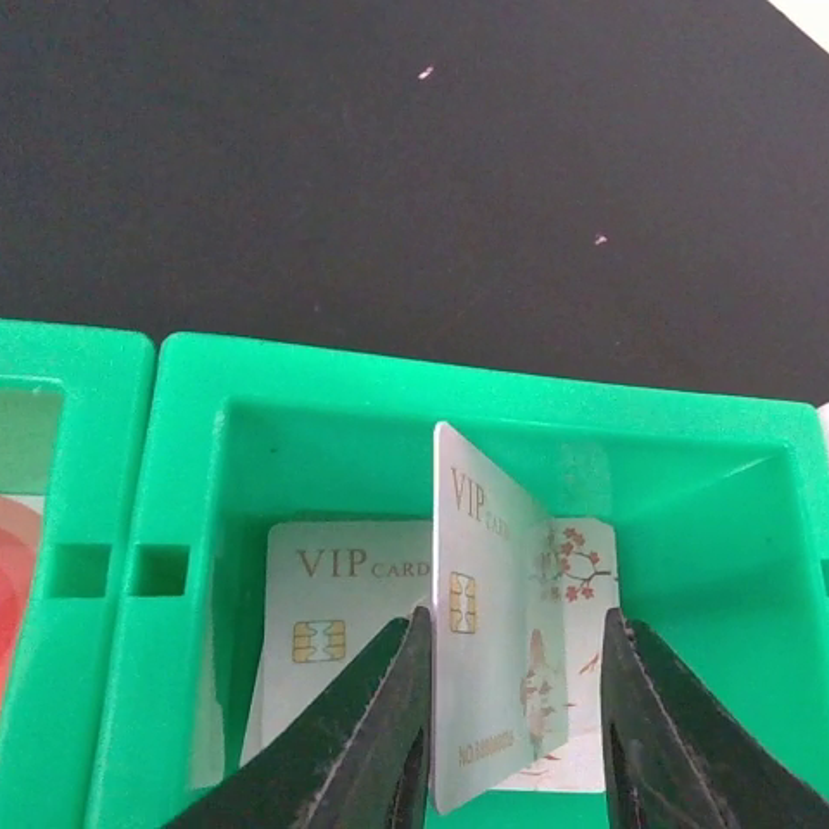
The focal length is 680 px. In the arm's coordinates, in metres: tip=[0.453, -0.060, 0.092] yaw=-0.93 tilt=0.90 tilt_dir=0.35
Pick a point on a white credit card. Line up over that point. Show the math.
White credit card: pixel (499, 665)
Going straight down, the gripper lands at: (489, 660)
Gap right in the picture ~ 0.006 m
Gap up in the picture ~ 0.000 m
Picture right, in the arm's axes = (cos(yaw), sin(yaw)) = (cos(-0.93), sin(-0.93)) = (0.598, -0.802)
Picture up, in the arm's axes = (-sin(yaw), cos(yaw)) = (0.802, 0.598)
Move = gap right * picture right + gap up * picture up = 0.006 * (0.598, -0.802) + 0.000 * (0.802, 0.598) = (0.004, -0.005) m
New position = tip + move = (0.453, -0.060) + (0.004, -0.005) = (0.457, -0.065) m
Distance to move = sqrt(0.004**2 + (-0.005)**2) = 0.006 m
Already lined up (within 0.02 m)? 0.006 < 0.02, so yes
